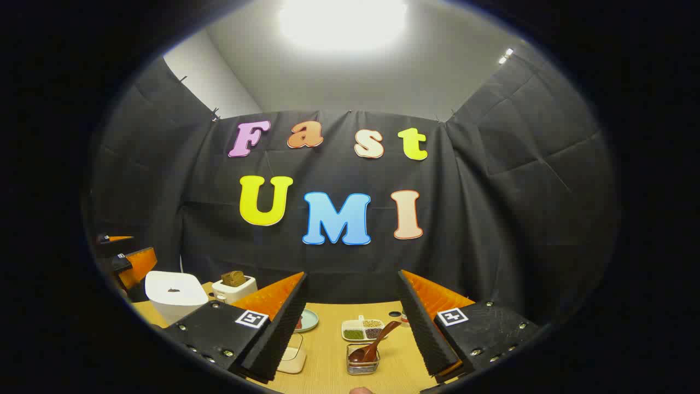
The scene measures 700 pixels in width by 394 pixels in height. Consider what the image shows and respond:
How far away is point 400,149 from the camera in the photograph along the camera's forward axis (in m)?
1.060

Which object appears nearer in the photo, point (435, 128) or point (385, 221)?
point (385, 221)

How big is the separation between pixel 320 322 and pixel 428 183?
3.275 ft

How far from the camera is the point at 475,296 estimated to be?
56.7 centimetres

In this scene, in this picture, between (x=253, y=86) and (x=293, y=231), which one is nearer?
(x=293, y=231)

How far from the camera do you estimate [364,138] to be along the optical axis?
3.486 feet

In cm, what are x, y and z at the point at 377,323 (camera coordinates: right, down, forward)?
(9.8, 53.0, 51.1)

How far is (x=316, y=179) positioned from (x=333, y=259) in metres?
0.499

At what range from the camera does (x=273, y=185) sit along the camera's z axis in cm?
93.1

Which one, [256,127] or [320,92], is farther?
[320,92]

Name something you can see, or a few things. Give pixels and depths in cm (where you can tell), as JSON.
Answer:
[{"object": "divided white tray", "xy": [362, 329], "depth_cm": 46.5}, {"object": "small clear holder", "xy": [364, 366]}]

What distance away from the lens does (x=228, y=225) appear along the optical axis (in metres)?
0.844

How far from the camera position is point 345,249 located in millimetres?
869

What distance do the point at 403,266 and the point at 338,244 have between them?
37.2 centimetres

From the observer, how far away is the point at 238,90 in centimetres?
163.4

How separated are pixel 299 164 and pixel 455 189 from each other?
3.053 ft

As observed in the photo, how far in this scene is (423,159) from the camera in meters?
1.040

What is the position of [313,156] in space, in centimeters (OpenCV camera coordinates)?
(-22.6, -29.6, 100.6)
